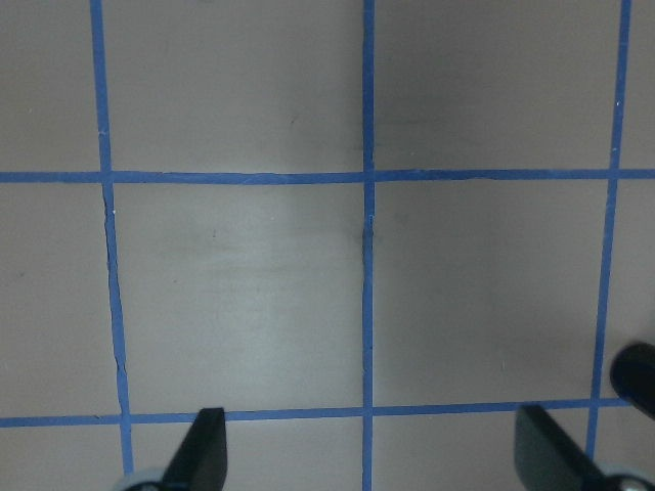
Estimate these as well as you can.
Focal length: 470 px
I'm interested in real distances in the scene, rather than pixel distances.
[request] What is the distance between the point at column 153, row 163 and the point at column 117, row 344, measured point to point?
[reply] 179mm
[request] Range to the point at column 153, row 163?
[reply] 436mm
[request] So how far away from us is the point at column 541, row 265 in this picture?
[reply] 472mm
